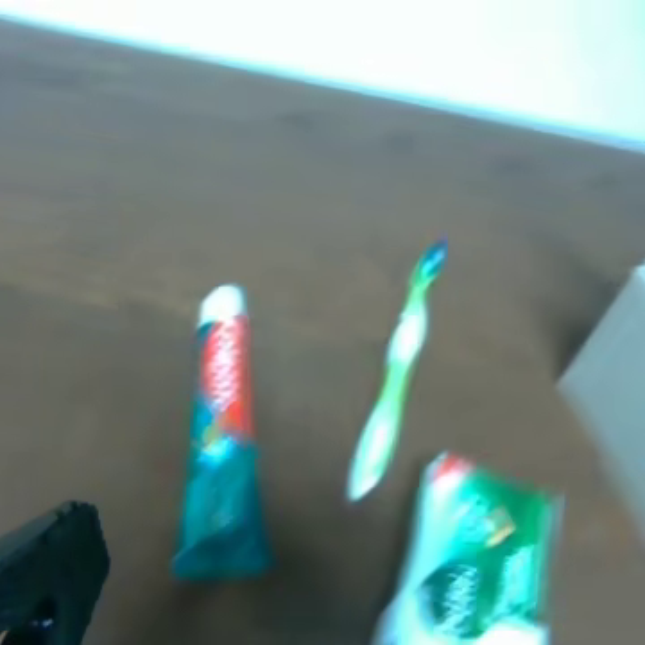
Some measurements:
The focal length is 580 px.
Is the green-and-white toothbrush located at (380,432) inside 0.3 meters of the manipulator's finger tips? Return a boolean.
True
